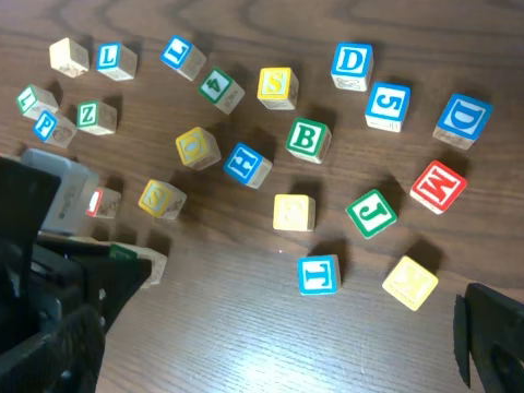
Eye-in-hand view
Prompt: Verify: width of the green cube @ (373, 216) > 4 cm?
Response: No.

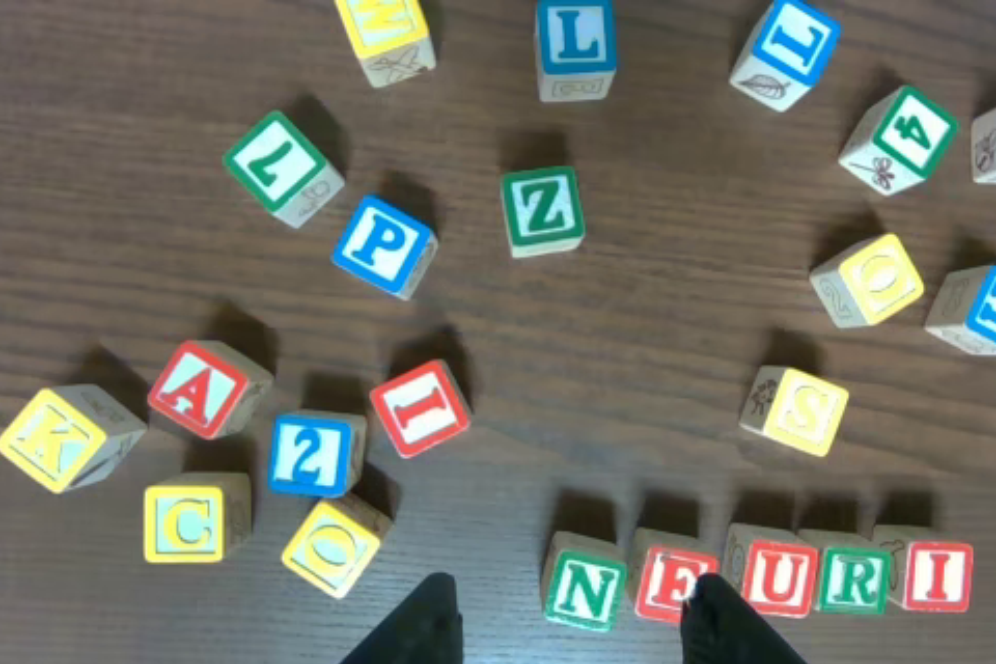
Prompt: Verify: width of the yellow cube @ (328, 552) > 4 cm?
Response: No.

